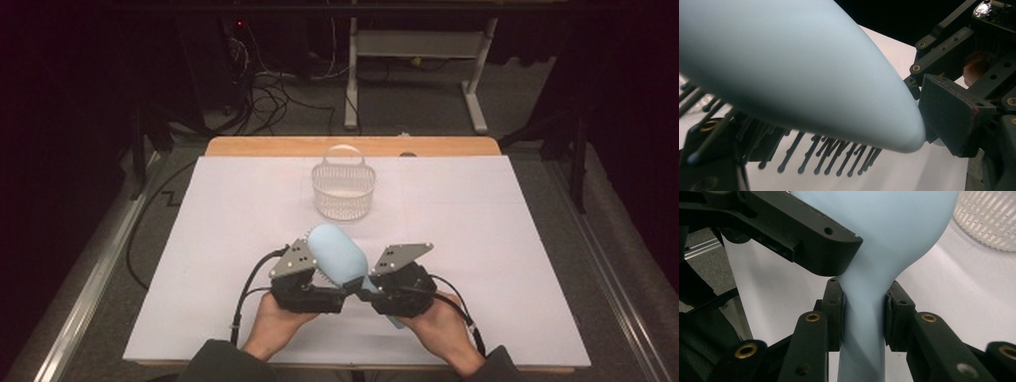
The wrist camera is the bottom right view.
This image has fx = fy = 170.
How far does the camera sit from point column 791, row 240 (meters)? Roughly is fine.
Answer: Estimated at 0.06 m.
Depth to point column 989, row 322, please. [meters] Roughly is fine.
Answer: I'd say 0.18 m.
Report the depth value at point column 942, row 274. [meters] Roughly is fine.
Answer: I'd estimate 0.21 m.
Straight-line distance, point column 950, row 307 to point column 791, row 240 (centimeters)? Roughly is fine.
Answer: Somewhere around 19 cm.
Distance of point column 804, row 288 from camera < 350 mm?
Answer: yep
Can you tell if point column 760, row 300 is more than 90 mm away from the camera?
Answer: yep
